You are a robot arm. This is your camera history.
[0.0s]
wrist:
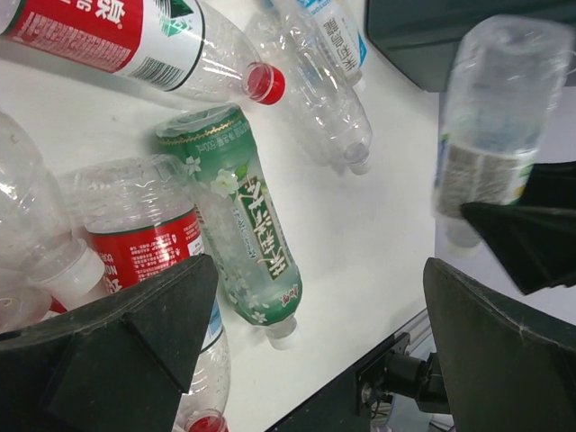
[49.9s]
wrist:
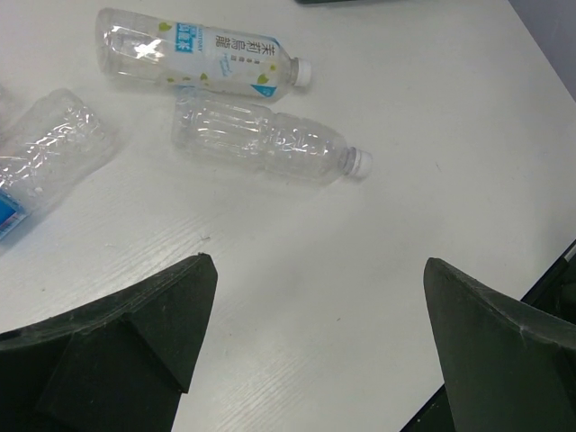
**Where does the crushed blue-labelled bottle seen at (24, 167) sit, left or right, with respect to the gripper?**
left

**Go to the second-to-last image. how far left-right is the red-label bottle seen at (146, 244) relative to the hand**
left 4.0 in

